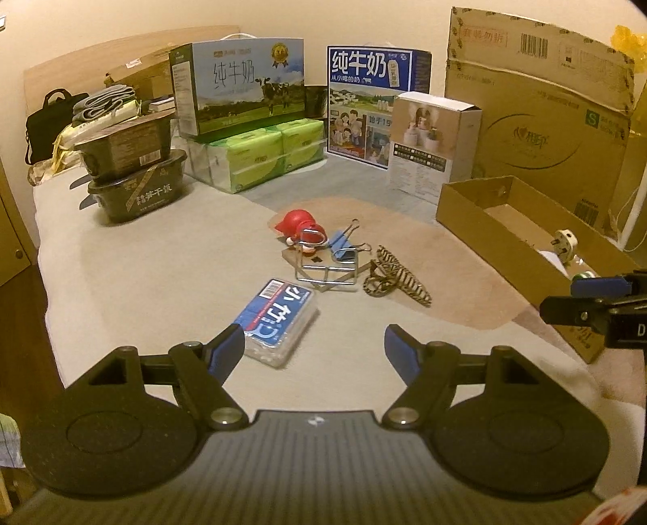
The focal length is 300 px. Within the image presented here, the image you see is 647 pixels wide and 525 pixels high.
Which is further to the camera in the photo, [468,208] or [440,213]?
[440,213]

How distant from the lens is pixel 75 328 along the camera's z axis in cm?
27.5

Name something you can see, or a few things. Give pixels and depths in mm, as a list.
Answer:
- striped brown hair clip [398, 277]: 348 mm
- pale bed cover [162, 283]: 348 mm
- blue printed label [275, 321]: 265 mm

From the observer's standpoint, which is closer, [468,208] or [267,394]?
[267,394]

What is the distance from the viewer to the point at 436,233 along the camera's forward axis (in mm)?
438

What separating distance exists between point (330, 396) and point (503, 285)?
268 mm

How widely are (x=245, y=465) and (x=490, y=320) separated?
0.329 meters

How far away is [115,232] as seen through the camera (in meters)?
0.450

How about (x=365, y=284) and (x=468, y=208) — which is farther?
(x=468, y=208)

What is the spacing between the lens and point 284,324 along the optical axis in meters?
0.262

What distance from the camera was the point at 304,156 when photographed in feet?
2.082

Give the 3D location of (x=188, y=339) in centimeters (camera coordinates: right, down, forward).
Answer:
(-12.9, 8.7, 28.0)

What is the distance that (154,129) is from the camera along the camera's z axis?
0.442 meters

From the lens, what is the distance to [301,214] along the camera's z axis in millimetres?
394

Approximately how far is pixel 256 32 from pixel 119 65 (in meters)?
0.852

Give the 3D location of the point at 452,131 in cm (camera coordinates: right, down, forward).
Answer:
(22.4, -20.2, 42.5)

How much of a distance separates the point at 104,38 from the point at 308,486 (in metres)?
1.791

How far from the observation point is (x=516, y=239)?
1.026 ft
